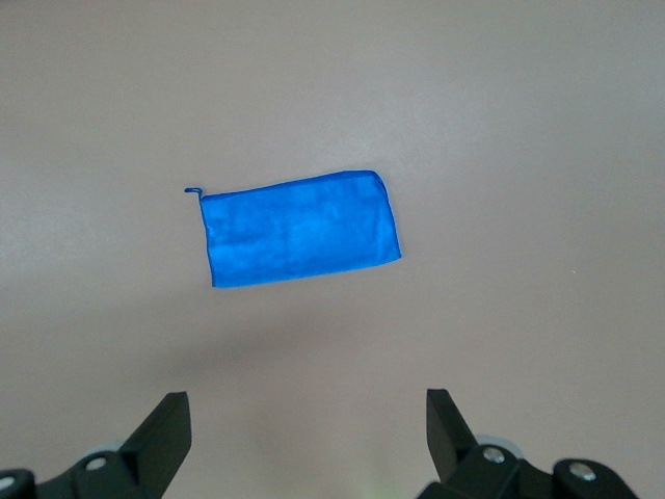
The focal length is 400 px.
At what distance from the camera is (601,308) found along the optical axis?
0.648m

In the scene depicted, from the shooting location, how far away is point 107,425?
2.165ft

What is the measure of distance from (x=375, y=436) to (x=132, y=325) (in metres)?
0.437

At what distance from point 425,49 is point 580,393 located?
608 mm

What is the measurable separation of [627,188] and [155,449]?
0.740 metres

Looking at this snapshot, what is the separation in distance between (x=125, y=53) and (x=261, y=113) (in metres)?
0.223

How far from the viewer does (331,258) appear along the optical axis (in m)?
0.635

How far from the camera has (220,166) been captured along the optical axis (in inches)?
24.45

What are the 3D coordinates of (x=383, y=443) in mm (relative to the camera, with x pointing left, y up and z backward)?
(-82, -322, -670)

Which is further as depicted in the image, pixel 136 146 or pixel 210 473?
pixel 210 473

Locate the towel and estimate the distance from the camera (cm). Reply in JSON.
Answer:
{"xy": [299, 228], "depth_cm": 62.9}

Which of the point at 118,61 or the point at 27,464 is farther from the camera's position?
the point at 27,464

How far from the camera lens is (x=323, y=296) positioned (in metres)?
0.643

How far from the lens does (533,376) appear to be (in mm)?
658

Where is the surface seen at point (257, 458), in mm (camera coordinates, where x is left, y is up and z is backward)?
(131, -349, -670)

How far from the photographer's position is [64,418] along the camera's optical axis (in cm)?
65.8

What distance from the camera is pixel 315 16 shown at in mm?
597
